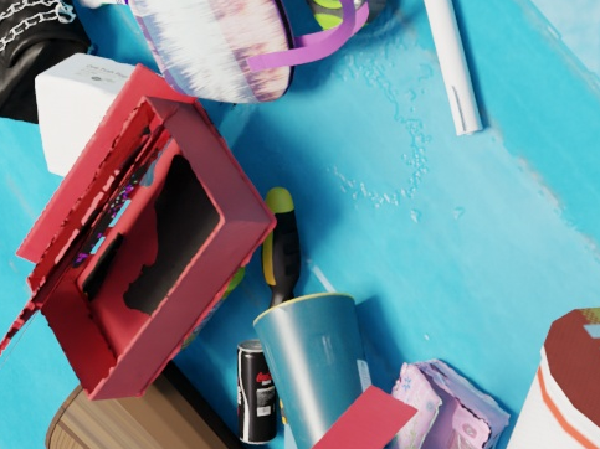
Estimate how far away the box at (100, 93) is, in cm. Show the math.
Edge pixels: (49, 170), (172, 88)
True size ≈ 12.2 cm
Size in pixels = √((172 − 49)² + (170 − 88)²) = 148 px
Focal length ≈ 1140 px
Distance = focal length × true size ÷ size in pixels = 1140 × 12.2 ÷ 148 = 94.0 cm
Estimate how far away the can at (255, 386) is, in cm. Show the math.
Edge pixels: (255, 339), (259, 445)
True size ≈ 8.6 cm
Size in pixels = √((259 − 255)² + (445 − 339)²) = 106 px
Distance = focal length × true size ÷ size in pixels = 1140 × 8.6 ÷ 106 = 92.5 cm
